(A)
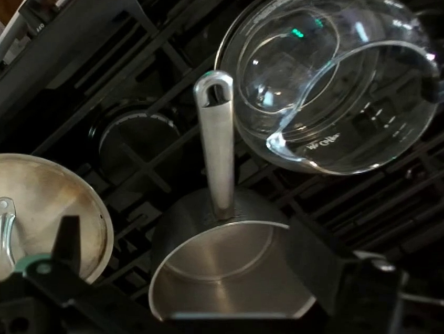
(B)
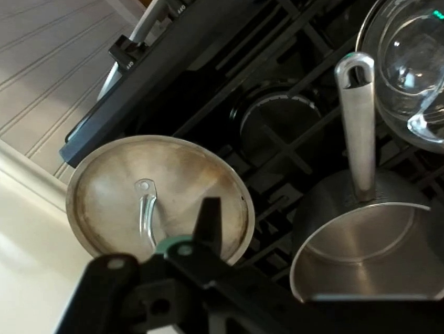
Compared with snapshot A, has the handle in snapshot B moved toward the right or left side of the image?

right

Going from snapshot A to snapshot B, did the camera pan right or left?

left

